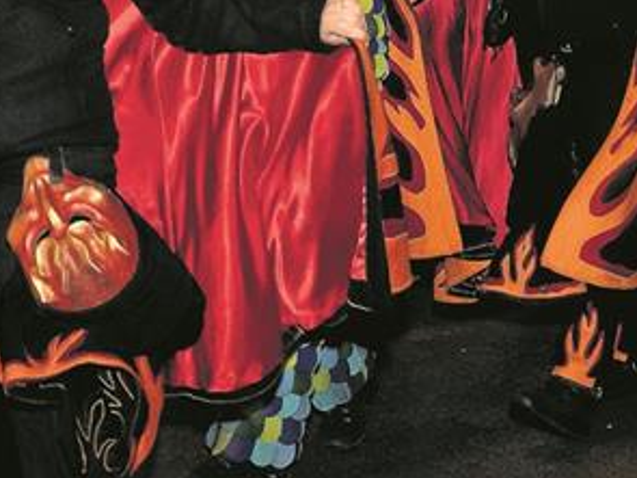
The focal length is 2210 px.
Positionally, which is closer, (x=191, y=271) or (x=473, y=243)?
(x=191, y=271)

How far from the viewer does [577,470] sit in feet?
19.1

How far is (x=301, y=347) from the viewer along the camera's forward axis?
5.46 metres

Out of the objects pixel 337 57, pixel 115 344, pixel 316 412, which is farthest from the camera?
pixel 316 412

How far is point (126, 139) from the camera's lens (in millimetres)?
4852

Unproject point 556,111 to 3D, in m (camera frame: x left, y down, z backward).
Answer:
(-0.68, -0.37, -6.43)

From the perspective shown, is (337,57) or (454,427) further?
(454,427)

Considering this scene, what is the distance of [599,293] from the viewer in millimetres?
6328

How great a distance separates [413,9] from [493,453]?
4.58 ft

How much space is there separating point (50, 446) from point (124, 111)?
2.85 ft

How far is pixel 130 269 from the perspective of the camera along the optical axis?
13.7 feet

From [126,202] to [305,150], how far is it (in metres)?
0.57

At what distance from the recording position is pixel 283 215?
5.03 meters

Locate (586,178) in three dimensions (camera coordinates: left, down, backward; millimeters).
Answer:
(-750, -171, -6278)

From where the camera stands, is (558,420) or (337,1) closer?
(337,1)

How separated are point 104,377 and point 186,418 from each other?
62 cm

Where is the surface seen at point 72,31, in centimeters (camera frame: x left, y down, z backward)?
(48, -40, -425)

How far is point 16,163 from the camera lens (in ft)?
13.8

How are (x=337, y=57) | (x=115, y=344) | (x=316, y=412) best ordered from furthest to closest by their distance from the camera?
(x=316, y=412) > (x=337, y=57) > (x=115, y=344)

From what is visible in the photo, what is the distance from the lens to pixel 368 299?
17.1 feet

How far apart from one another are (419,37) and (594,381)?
1124mm

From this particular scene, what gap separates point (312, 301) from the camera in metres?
5.03

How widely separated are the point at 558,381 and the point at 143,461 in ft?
6.77
